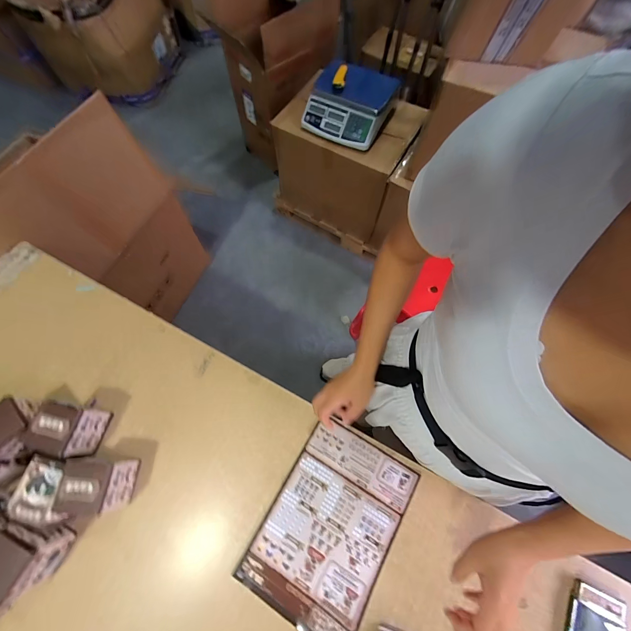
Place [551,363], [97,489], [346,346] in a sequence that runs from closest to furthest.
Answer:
1. [551,363]
2. [97,489]
3. [346,346]

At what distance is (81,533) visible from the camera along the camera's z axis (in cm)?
50.6

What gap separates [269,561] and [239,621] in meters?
0.092

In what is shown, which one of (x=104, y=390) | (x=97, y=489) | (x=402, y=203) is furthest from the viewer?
(x=402, y=203)

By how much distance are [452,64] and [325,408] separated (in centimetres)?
91.7

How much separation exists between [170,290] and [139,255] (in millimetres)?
228

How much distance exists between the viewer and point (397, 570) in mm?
493

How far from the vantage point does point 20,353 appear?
0.626 metres

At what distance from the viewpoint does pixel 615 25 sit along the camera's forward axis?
125.1 cm

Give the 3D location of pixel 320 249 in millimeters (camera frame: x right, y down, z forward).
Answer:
(26, -341, 1526)

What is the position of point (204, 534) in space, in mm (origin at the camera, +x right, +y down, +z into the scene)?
(-190, 376, 505)

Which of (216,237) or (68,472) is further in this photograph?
(216,237)

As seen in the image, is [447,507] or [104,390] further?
[104,390]

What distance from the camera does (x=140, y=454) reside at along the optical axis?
54.6 centimetres

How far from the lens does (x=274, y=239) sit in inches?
62.28

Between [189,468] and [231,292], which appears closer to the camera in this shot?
[189,468]

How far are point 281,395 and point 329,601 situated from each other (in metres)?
0.337

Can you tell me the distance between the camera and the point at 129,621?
1.517ft

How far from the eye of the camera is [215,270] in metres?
1.483

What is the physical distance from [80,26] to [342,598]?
2.596 metres

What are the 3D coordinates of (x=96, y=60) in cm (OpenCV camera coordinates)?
(-133.8, -155.5, 179.7)

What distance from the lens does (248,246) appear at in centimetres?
155.4

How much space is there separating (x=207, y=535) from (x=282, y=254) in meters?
1.269
